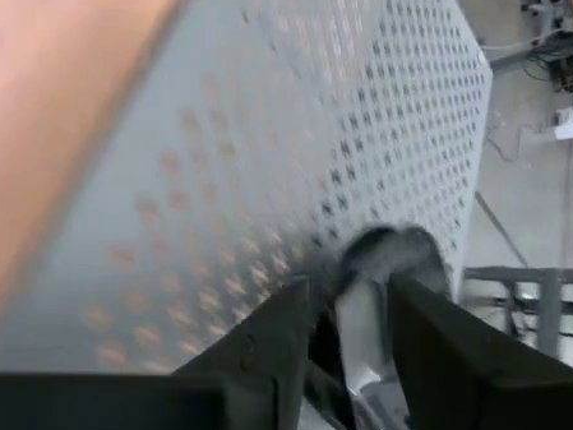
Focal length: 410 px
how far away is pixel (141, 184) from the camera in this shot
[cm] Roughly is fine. Pixel (141, 184) sits about 12 centimetres away.
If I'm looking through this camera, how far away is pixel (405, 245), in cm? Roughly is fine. Looks like 16 centimetres.
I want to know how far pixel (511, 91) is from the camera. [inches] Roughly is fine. Close to 127 inches.
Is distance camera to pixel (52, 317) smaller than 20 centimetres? yes
